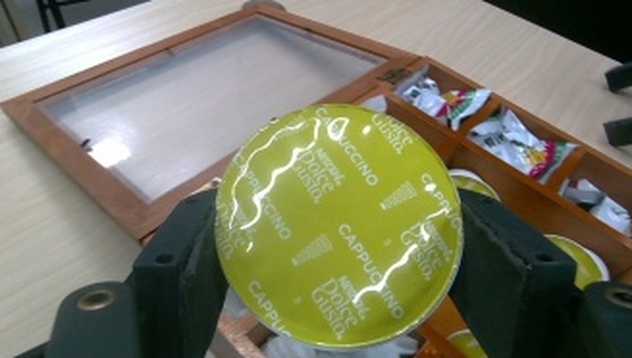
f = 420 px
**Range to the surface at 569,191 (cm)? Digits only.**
26.1

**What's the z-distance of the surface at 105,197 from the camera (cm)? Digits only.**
22.3

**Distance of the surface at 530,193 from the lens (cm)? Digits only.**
26.3

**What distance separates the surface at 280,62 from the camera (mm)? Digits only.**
377

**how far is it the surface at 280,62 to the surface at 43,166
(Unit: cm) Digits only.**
20.8

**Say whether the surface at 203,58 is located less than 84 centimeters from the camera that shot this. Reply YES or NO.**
YES.

